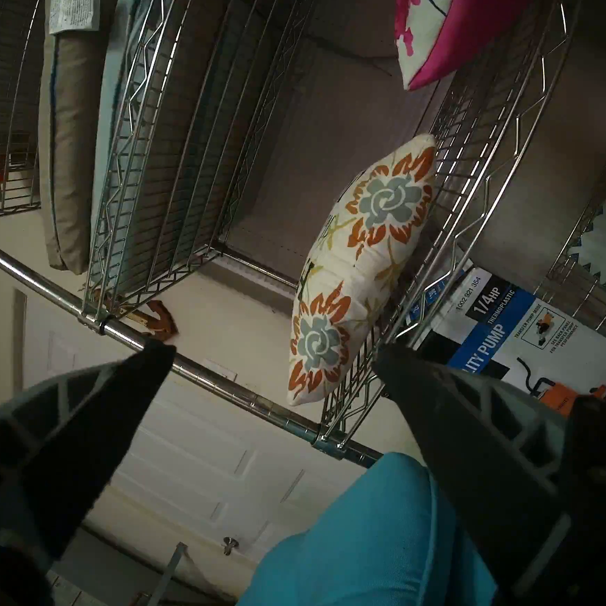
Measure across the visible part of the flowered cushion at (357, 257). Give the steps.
Physical size ≈ 30.9 cm
Endpoints: (288, 392), (421, 135)
Size in pixels = √((421 - 288)² + (392 - 135)²) = 289 px
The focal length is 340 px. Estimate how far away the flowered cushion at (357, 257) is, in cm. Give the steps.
Distance from the camera = focal length × physical size / size in pixels = 340 × 30.9 / 289 = 36.4 cm
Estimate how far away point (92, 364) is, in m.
1.215
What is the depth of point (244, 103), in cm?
63.3
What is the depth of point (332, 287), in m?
0.367
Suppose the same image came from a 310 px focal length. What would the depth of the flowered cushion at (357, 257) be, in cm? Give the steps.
Distance from the camera = focal length × physical size / size in pixels = 310 × 30.9 / 289 = 33.1 cm
